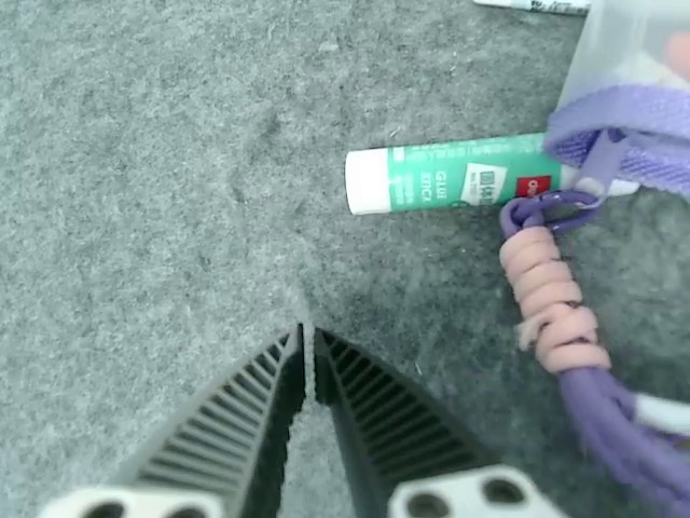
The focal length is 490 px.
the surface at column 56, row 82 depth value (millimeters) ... 202
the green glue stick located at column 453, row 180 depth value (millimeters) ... 137
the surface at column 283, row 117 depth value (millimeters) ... 175
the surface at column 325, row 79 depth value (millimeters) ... 175
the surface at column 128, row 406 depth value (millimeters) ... 164
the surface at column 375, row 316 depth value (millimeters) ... 152
